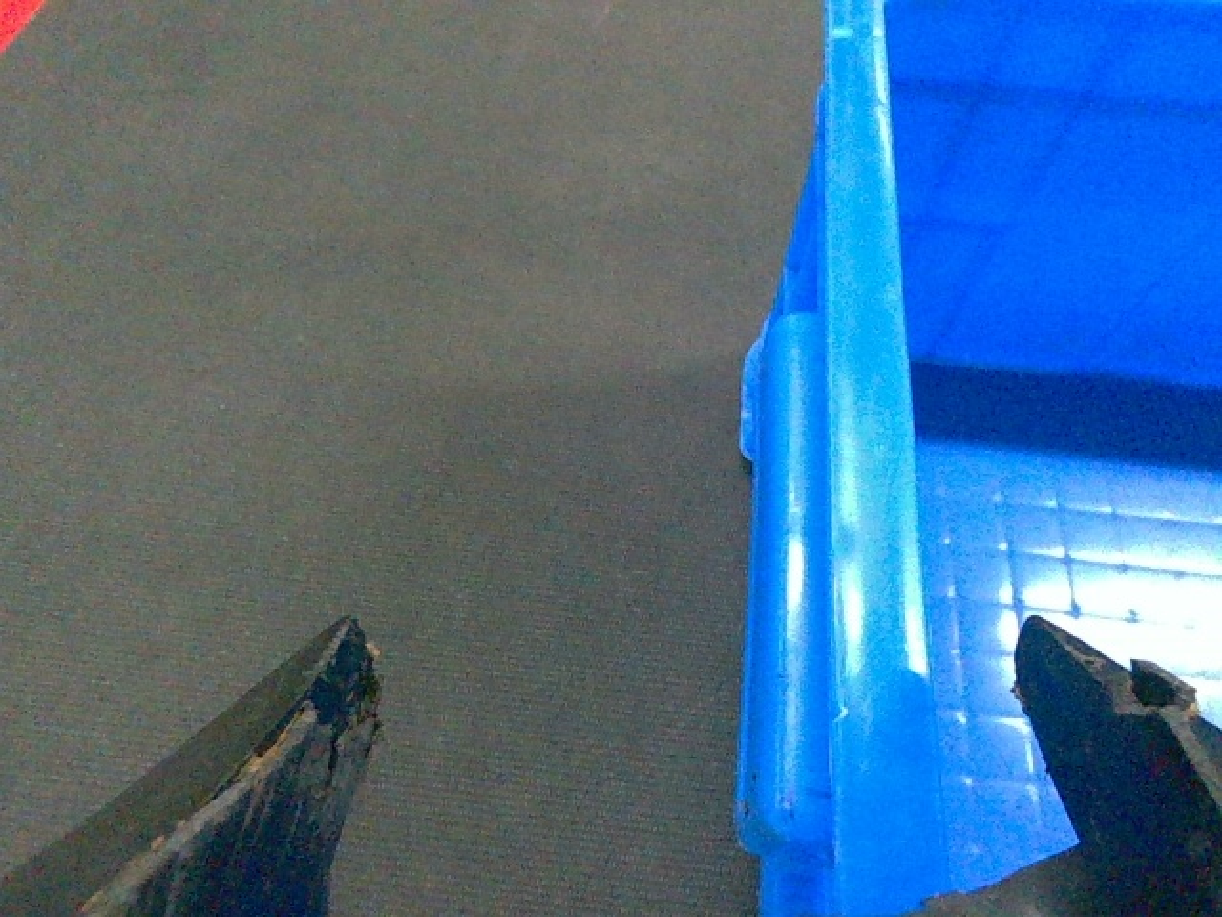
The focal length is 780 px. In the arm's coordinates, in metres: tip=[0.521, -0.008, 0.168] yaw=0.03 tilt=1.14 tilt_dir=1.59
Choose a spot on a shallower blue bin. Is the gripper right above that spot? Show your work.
Shallower blue bin: pixel (1041, 237)
Where the gripper would land: (664, 855)
Gap right in the image ≈ 0.135 m
Gap up in the image ≈ 0.177 m
Image right, in the arm's axes = (cos(yaw), sin(yaw)) = (cos(0.03), sin(0.03)) = (1.000, 0.030)
Image up, in the arm's axes = (-sin(yaw), cos(yaw)) = (-0.030, 1.000)
Move = gap right * image right + gap up * image up = 0.135 * (1.000, 0.030) + 0.177 * (-0.030, 1.000) = (0.130, 0.181) m
Goal = tip + move = (0.521, -0.008) + (0.130, 0.181) = (0.651, 0.173) m
Distance to move = sqrt(0.130^2 + 0.181^2) = 0.223 m
Lined up (within 0.02 m)? 0.223 >= 0.02, so no
